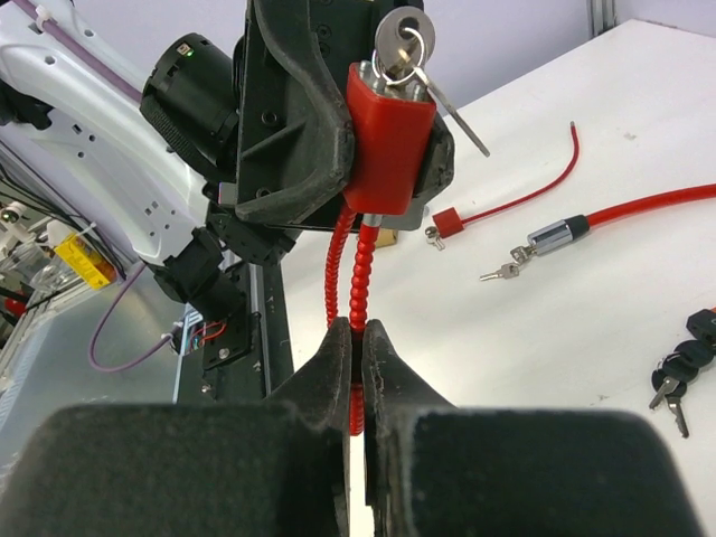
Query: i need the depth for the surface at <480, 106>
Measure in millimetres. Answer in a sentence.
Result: The z-distance from the camera to the surface at <480, 106> is 745mm.
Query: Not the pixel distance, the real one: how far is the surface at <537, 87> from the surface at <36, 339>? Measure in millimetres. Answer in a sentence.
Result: The 3D distance between the surface at <537, 87> and the surface at <36, 339> comes to 1021mm.
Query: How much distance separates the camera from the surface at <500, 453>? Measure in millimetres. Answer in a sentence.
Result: The surface at <500, 453> appears at a camera distance of 32mm.
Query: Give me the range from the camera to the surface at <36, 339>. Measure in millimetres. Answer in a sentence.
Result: In camera coordinates, the surface at <36, 339> has a depth of 837mm.
